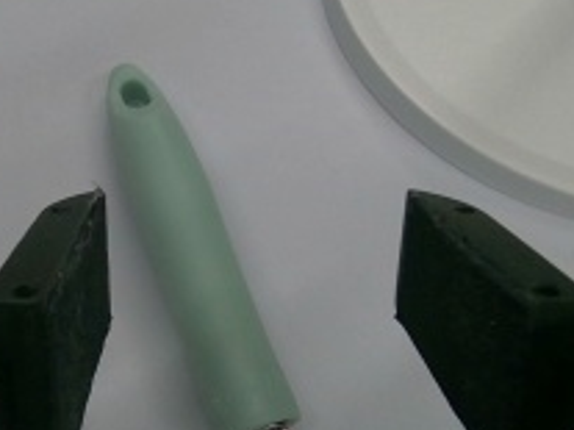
How far apart are pixel 428,167 and pixel 372,223 in real space, point to point? Tell me briefly.
Looks like 3.1 centimetres.
Camera distance of pixel 278,98? Tell me briefly.
I'd say 21.6 centimetres.
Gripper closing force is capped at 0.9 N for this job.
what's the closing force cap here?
The closing force cap is 0.9 N.
Estimate the real-world distance between the point seen at 201,287 and pixel 464,37. Tell me briefly.
Just about 14.7 centimetres.
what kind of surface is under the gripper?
A plain, pale grey-white surface with no visible pattern.
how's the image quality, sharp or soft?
It's a bit soft and low-res, with dim, even lighting.
how far behind the point seen at 201,287, depth-wise, is pixel 51,153? Tell me briefly.
3.3 centimetres.
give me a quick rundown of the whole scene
A smooth green handle-like object with a hole near its tip lies at an angle, running toward the bottom edge. Part of a round white item with a raised rim shows at the top right. Two dark gripper fingers come in from the left and right sides.
